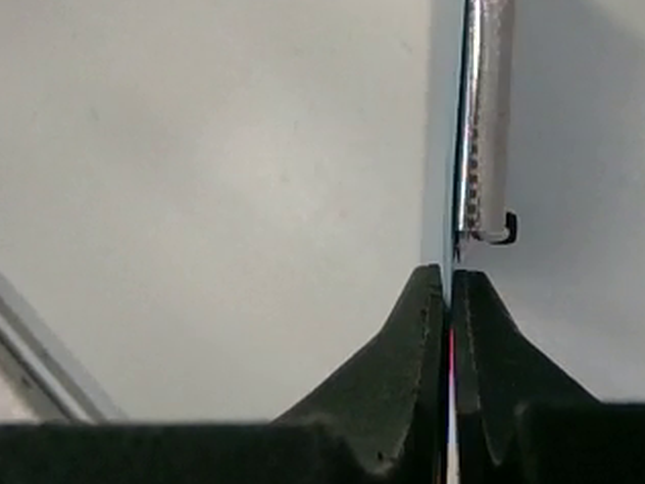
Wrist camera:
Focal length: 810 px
(1) Would you say the point at (631,276) or the point at (117,344) is farther from the camera?
A: the point at (117,344)
B: the point at (631,276)
Solution: A
(2) Along the viewing direction, how far away is the point at (60,372)?
A: 1111 millimeters
B: 528 millimeters
Solution: B
(3) Can you tell how far the point at (258,209) is from the camera?
A: 250 millimeters
B: 475 millimeters
Solution: B
(4) Estimate how far from the lens the point at (31,115) is.
A: 542 millimeters
B: 371 millimeters
C: 253 millimeters
Solution: A
(5) Distance from camera to the point at (507,362): does it exceed 200 millimeters?
A: No
B: Yes
Solution: A
(6) Say the depth of the point at (515,352).
A: 438 millimeters
B: 209 millimeters
C: 48 millimeters
D: 100 millimeters
Solution: D
